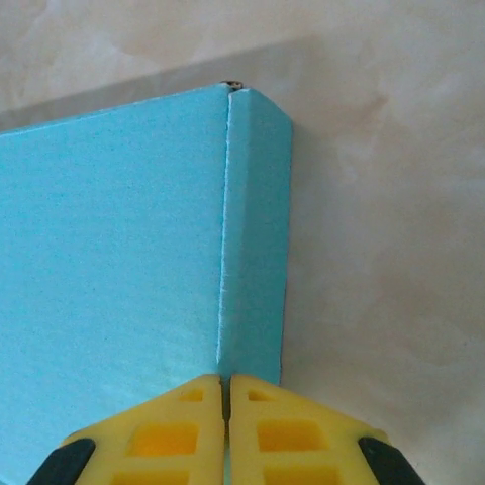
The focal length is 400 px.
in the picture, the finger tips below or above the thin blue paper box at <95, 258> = below
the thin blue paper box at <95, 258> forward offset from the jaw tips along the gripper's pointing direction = 3.3 cm
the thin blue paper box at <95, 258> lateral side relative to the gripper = left
